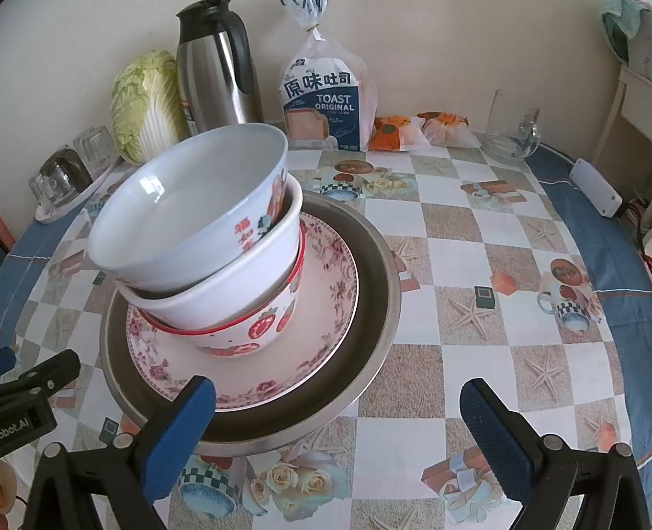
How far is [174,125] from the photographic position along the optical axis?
42.2 cm

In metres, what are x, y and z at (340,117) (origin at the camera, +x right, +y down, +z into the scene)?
(0.018, -0.210, 0.381)

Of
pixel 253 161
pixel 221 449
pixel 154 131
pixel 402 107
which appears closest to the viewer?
pixel 221 449

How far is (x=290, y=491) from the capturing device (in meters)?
0.157

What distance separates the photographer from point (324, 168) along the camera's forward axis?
15.56 inches

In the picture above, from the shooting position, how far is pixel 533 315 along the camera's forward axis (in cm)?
23.2

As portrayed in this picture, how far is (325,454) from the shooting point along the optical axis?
0.571 ft

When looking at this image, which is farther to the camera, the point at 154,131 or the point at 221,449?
the point at 154,131

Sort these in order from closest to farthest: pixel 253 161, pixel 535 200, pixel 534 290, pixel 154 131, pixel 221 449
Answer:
1. pixel 221 449
2. pixel 253 161
3. pixel 534 290
4. pixel 535 200
5. pixel 154 131

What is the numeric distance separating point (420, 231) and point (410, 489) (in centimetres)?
24.9

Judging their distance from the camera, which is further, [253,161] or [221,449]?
[253,161]

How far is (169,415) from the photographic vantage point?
0.073 m

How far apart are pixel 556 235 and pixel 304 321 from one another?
1.112 feet

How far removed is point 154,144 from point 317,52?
0.991 ft

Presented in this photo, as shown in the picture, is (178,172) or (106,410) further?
(106,410)

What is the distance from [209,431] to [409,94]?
1.881ft

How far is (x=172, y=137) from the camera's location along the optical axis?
42.8cm

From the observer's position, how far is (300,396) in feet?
0.492

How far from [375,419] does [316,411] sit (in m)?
0.071

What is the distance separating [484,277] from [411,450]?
180 mm

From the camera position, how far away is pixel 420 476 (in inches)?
6.14

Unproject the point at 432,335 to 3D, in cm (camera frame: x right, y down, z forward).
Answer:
(9.0, 5.8, 23.0)

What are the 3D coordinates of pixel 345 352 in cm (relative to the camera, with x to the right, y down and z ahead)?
(1.2, 5.1, 16.6)
